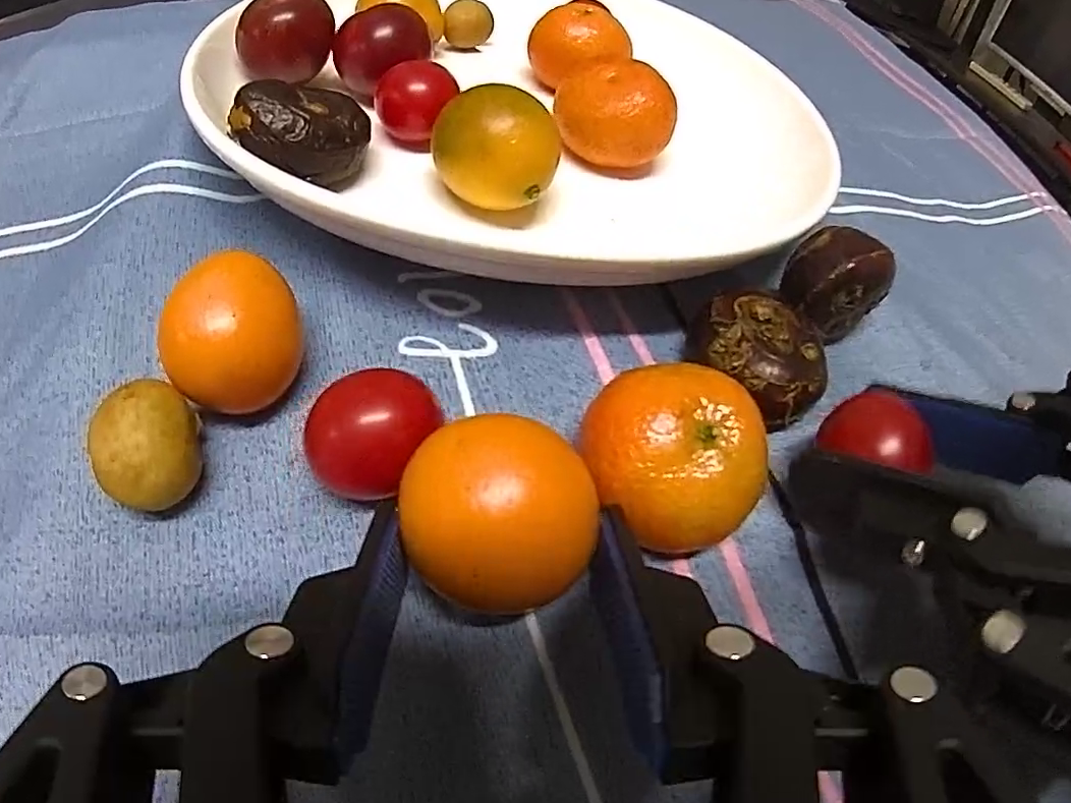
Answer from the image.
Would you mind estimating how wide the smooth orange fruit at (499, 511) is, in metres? 0.036 m
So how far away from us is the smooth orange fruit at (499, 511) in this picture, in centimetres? 10.1 cm
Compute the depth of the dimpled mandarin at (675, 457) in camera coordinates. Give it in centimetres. 12.0 cm
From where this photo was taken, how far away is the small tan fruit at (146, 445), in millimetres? 115 mm
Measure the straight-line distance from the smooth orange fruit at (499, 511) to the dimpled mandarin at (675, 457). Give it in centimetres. 4.0 cm
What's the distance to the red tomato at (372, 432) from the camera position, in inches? 4.7 in
